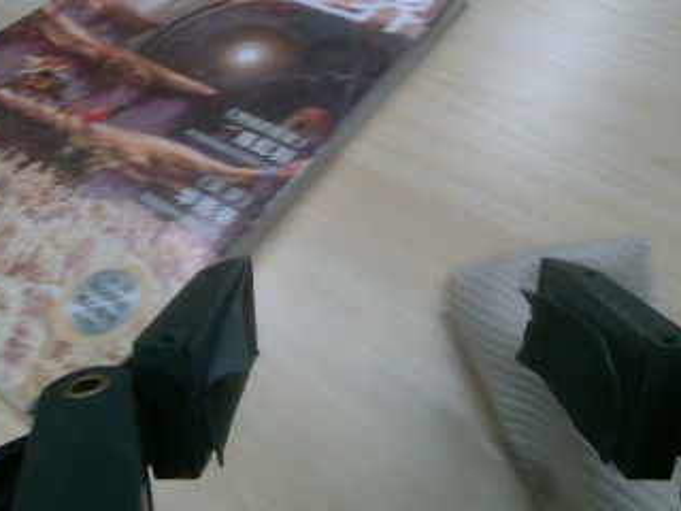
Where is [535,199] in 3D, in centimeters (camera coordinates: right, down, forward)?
(7.4, -2.1, 17.3)

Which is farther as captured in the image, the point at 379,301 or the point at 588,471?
the point at 379,301

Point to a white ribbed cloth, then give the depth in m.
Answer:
(496, 316), 0.122 m

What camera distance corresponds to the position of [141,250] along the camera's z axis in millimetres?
159

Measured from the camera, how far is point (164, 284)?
0.498 ft

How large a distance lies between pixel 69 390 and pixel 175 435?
0.61 inches

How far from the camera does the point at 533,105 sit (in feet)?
0.65

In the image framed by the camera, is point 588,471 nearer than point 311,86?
Yes

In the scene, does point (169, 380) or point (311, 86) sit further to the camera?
point (311, 86)

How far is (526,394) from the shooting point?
111mm

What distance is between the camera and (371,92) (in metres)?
0.20

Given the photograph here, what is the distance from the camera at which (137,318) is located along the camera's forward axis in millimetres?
145

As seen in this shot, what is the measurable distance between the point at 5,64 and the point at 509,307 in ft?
0.80

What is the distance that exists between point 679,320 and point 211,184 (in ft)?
0.55

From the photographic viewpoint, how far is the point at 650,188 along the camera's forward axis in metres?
0.17

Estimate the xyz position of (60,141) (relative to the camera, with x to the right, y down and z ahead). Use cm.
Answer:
(-11.3, -4.6, 18.9)

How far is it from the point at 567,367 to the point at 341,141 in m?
0.13

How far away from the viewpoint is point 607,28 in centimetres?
22.6
